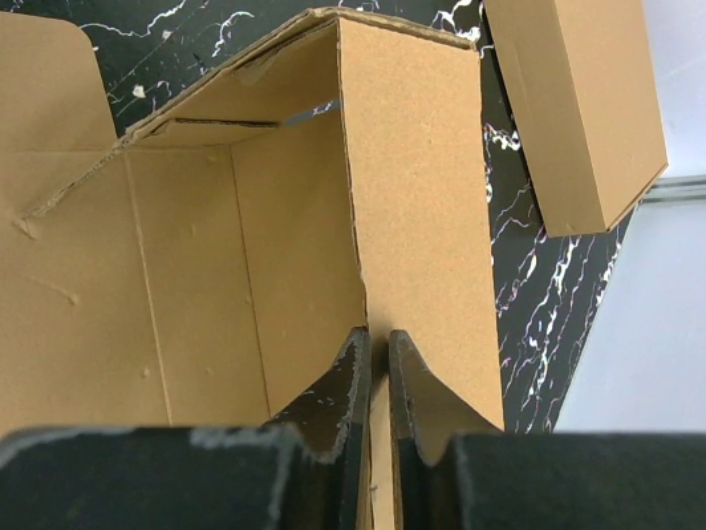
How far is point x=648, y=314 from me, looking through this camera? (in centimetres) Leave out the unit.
62.8
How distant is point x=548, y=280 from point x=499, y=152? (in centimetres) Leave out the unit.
15.2
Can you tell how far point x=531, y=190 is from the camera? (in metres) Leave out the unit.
0.512
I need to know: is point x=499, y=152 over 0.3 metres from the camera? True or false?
True.
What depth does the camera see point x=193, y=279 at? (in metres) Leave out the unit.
0.296
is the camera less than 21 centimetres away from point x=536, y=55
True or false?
False.
